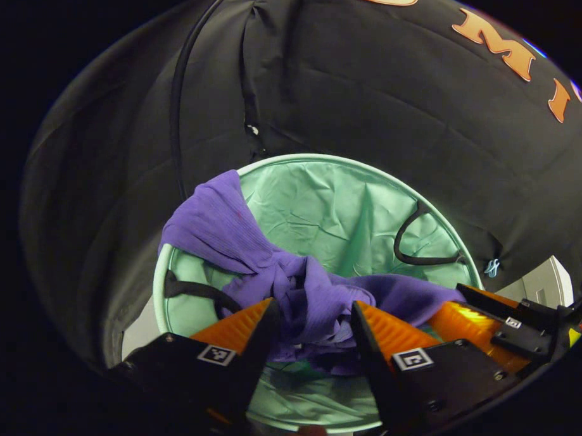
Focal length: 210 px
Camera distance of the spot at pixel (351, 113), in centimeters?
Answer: The camera is 52 cm from the spot at pixel (351, 113).
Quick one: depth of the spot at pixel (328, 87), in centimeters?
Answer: 48 cm, roughly.
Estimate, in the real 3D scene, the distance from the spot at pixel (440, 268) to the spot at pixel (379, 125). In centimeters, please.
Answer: approx 52 cm
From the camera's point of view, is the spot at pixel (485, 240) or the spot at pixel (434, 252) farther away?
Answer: Farther: the spot at pixel (485, 240)
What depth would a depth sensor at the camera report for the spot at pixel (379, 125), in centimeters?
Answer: It's 52 cm away.
